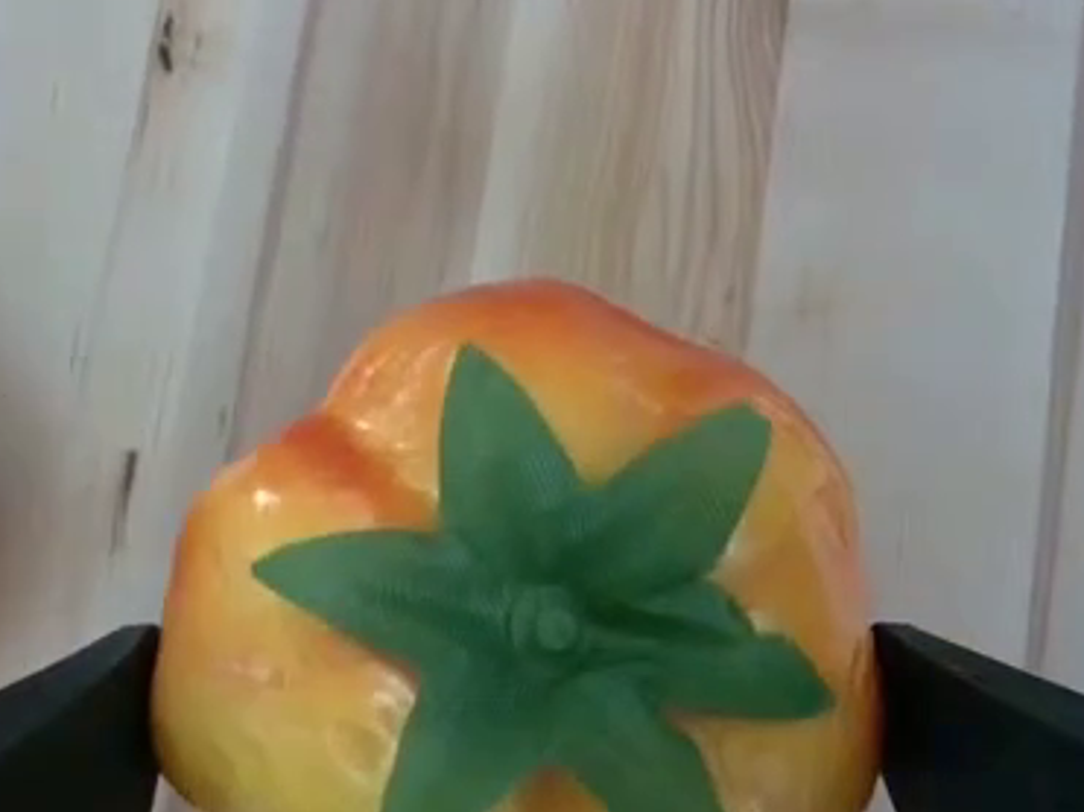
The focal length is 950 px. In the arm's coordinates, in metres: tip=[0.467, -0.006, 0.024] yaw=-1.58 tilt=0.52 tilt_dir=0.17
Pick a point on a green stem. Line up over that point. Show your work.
Green stem: pixel (506, 649)
Going straight down, the gripper lands at: (517, 676)
Offset right in the image ≈ 0.000 m
Offset up in the image ≈ 0.002 m
Image right, in the arm's axes = (cos(yaw), sin(yaw)) = (cos(-1.58), sin(-1.58)) = (-0.009, -1.000)
Image up, in the arm's axes = (-sin(yaw), cos(yaw)) = (1.000, -0.009)
Move = offset right × image right + offset up × image up = 0.000 × (-0.009, -1.000) + 0.002 × (1.000, -0.009) = (0.002, 0.000) m
Goal = tip + move = (0.467, -0.006) + (0.002, 0.000) = (0.469, -0.006) m
Length of the move = √(0.002² + 0.000²) = 0.002 m
Already lined up (within 0.02 m)? 0.002 < 0.02, so yes
